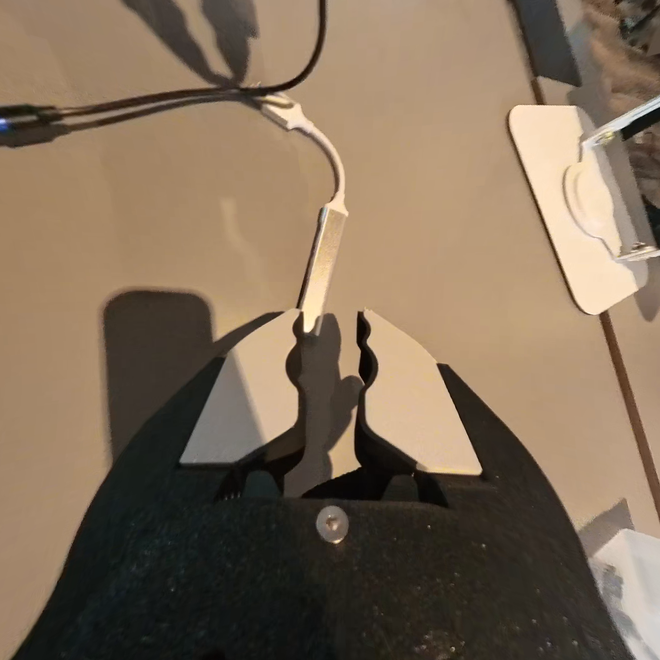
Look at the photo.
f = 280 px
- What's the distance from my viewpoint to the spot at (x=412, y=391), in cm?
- 8.4 centimetres.
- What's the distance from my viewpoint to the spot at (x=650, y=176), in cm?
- 223.3 centimetres.
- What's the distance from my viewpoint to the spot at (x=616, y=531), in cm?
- 24.8 centimetres.
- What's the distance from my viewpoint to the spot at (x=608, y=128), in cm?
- 29.7 centimetres.
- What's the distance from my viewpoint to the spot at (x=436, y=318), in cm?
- 20.9 centimetres.
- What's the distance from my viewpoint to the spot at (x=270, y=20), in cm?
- 19.2 centimetres.
